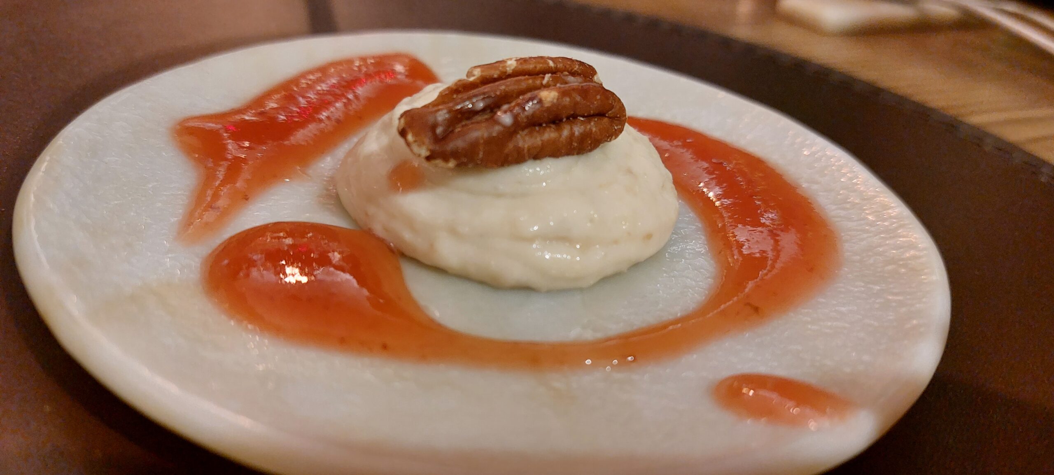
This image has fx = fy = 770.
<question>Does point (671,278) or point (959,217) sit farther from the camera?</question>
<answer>point (959,217)</answer>
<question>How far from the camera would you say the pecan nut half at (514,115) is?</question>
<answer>10.1 cm</answer>
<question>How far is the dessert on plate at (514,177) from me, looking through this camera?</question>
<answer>10.3 cm</answer>
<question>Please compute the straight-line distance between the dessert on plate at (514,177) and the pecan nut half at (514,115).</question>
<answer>0.8 cm</answer>
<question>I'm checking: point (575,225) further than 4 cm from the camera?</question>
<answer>yes</answer>
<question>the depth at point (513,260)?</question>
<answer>10.1 cm</answer>
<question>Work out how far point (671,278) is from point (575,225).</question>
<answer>1.7 cm</answer>
